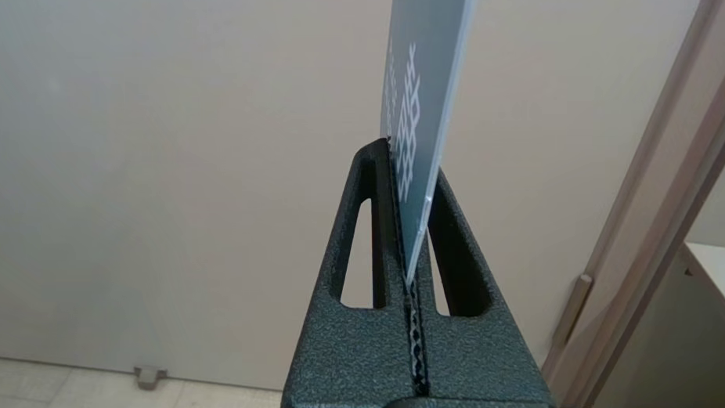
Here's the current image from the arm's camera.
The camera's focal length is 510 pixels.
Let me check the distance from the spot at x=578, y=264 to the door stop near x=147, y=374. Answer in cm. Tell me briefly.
64.8 centimeters

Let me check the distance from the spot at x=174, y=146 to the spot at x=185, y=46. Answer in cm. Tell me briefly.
12.1 centimeters

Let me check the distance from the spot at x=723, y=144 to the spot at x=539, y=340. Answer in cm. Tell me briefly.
35.4 centimeters

